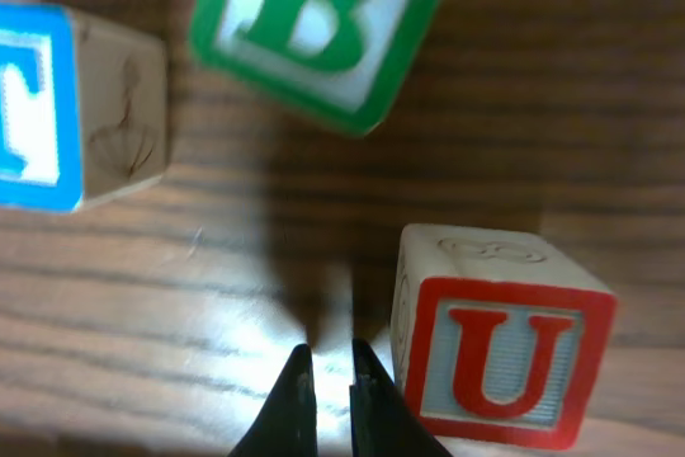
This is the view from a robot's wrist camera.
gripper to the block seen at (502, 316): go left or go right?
Right, as far as I can tell.
